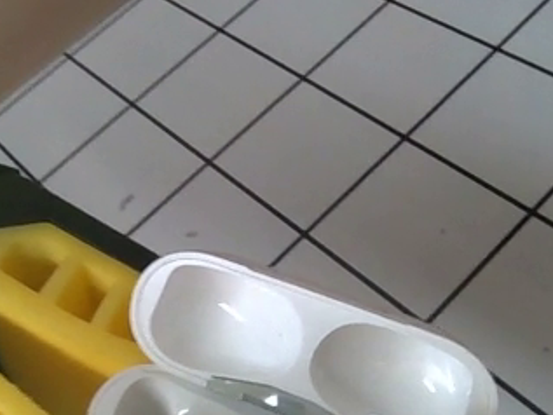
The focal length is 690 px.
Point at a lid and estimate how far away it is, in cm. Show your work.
Location: (211, 316)
Endpoints: (299, 396), (333, 299)
Size in the image = sqrt((333 - 299)^2 + (396 - 299)^2) = 103 px
Real size: about 1.7 cm
Distance = focal length * real size / size in the image = 690 * 1.7 / 103 = 11.4 cm
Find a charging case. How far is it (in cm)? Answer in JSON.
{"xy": [259, 353], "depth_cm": 11.3}
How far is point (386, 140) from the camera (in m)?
0.479
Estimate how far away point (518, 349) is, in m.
0.381
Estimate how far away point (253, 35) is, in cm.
57.1
